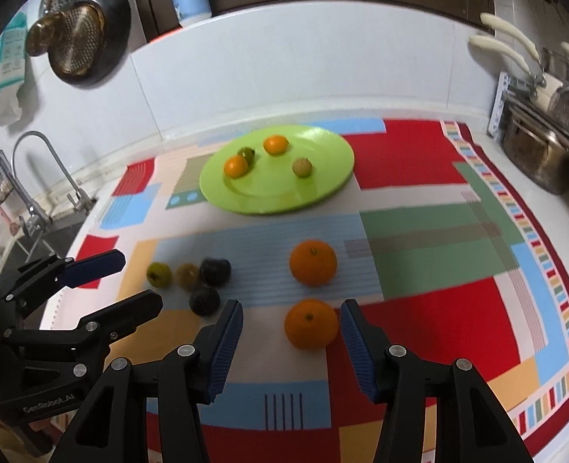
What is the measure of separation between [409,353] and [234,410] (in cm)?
14.7

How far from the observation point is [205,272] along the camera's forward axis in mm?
211

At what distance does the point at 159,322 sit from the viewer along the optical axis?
0.664 ft

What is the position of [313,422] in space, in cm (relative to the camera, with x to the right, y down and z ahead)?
(2.0, 13.7, 13.1)

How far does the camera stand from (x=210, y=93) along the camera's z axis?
359 mm

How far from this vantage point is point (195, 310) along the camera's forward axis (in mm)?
190

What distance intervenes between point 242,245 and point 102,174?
468mm

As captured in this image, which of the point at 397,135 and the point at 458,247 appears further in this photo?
the point at 397,135

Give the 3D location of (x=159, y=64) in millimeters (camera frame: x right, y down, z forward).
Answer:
(-221, -295, 301)

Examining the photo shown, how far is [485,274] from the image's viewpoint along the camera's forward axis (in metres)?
0.18

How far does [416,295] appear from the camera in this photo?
0.600 feet

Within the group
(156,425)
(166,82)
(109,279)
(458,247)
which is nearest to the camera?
(156,425)

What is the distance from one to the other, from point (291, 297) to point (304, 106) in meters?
0.33

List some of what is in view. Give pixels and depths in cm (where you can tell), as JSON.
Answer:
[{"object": "pan", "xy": [82, 32]}, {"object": "green plate", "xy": [326, 191], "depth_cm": 26.2}, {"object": "brownish fruit", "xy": [187, 274], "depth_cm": 21.1}, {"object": "pale green fruit", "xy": [301, 166], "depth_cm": 29.3}]

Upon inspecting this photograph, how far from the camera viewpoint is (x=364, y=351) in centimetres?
7.7

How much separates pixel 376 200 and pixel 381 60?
0.27m

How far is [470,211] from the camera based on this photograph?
0.766ft

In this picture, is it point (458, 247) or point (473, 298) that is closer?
point (473, 298)
